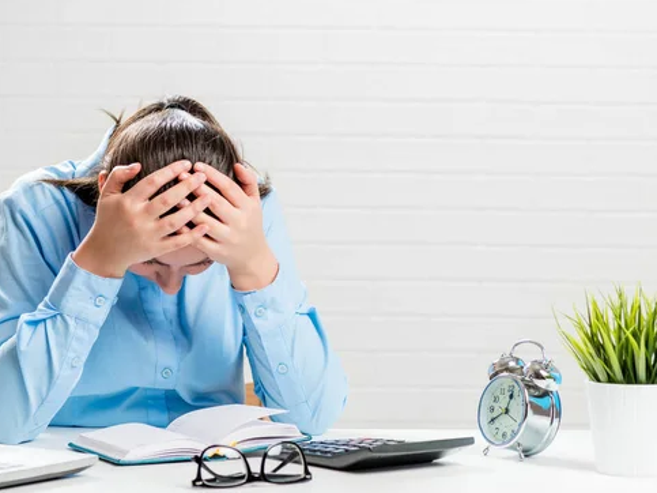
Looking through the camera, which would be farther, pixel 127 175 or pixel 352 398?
pixel 352 398

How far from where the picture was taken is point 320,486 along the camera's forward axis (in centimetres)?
129

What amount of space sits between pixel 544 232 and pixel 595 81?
0.49 metres

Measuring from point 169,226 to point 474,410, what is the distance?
2.01m

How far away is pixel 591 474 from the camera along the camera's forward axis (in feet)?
4.56

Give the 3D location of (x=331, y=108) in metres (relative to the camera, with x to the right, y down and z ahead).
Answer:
(0.01, -0.42, 3.27)

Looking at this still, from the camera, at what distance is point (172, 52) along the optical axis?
10.7 ft

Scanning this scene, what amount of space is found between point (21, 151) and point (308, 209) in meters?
0.89

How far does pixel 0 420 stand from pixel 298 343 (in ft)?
1.55

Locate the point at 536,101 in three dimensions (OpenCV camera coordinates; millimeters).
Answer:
(639, -445, 3285)

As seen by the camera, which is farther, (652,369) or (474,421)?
(474,421)

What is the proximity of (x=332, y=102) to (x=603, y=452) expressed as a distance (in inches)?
80.4

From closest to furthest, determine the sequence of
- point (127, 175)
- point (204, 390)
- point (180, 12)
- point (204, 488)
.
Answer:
point (204, 488), point (127, 175), point (204, 390), point (180, 12)

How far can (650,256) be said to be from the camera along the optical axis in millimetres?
3304

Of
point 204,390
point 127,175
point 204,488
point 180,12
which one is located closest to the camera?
point 204,488

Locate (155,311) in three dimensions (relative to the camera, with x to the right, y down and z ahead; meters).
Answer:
(-0.29, 0.11, 1.79)

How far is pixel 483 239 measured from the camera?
3.29m

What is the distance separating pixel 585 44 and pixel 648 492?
7.31 ft

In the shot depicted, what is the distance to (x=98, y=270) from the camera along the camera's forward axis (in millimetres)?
1558

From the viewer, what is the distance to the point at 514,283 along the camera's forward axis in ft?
10.8

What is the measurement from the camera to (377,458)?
1370 mm

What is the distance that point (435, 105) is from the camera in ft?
10.8

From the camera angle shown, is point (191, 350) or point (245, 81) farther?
point (245, 81)
